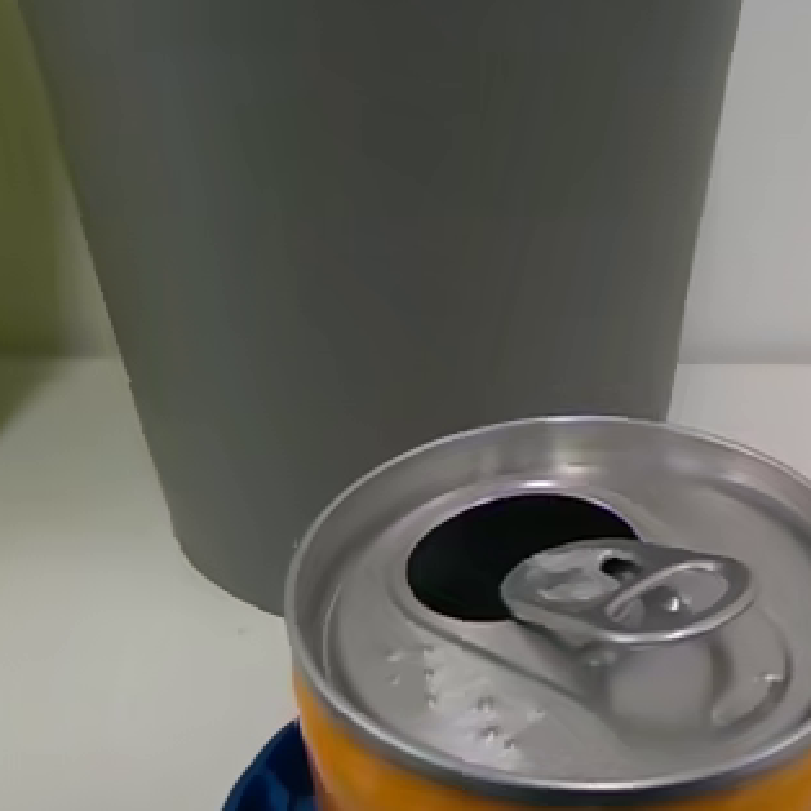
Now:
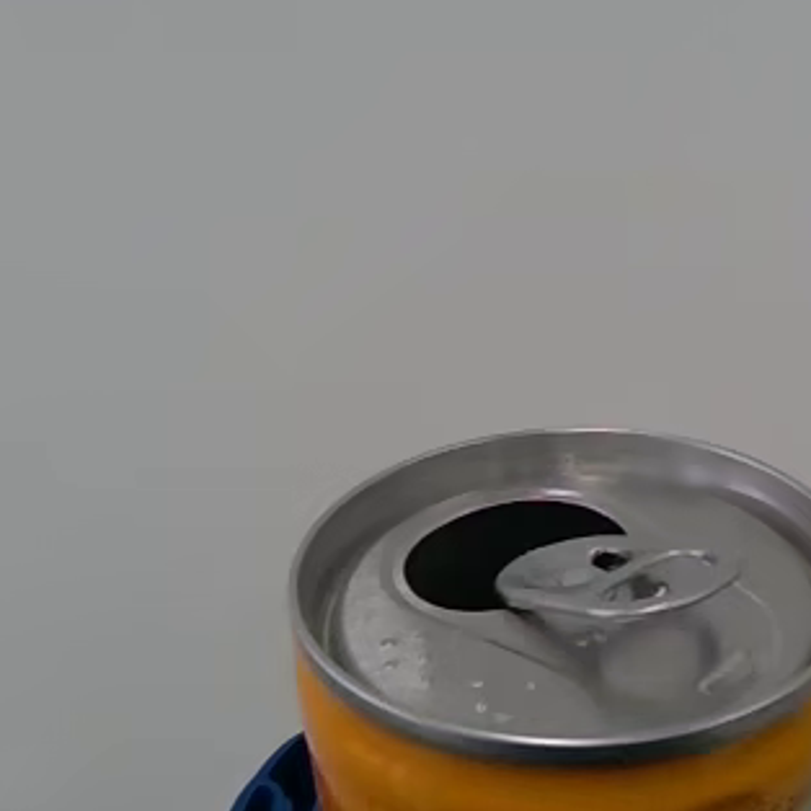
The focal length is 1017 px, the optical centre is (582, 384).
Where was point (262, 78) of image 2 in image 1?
out of view
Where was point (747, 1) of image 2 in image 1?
out of view
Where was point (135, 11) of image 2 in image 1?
out of view
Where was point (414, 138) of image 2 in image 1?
out of view
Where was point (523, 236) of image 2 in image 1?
out of view
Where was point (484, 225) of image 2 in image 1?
out of view
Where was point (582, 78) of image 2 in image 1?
out of view
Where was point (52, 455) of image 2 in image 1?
out of view
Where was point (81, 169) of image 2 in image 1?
out of view
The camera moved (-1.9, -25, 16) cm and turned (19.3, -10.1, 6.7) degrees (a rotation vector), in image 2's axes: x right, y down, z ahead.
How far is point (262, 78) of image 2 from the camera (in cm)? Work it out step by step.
Match in image 1: out of view, so can't triangulate
Depth ≈ 25.2 cm
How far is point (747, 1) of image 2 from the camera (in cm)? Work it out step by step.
Match in image 1: out of view, so can't triangulate
Depth ≈ 24.4 cm
